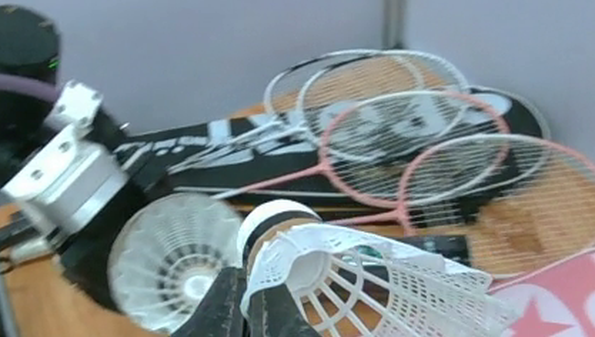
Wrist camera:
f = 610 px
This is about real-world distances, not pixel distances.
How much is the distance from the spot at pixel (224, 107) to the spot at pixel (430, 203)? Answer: 16.0 in
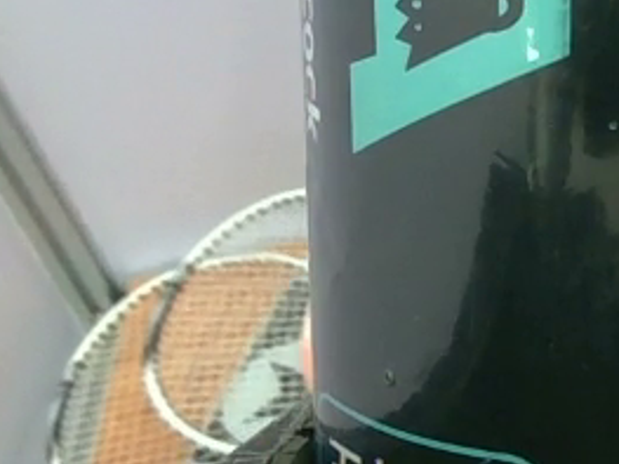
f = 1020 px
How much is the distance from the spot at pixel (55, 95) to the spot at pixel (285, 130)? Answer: 6.2 in
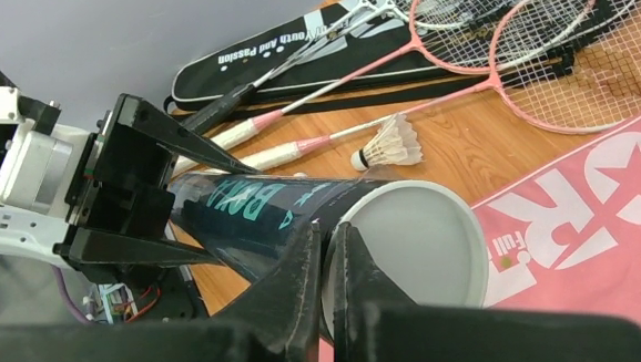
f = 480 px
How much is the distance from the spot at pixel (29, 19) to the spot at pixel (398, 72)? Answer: 20.0 in
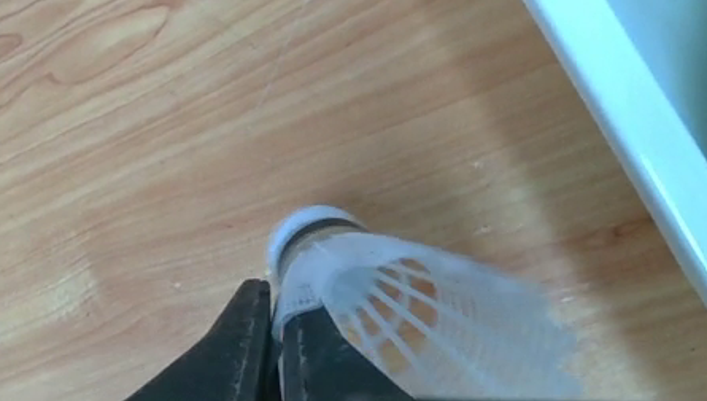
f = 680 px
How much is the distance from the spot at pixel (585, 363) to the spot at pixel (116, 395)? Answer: 5.1 in
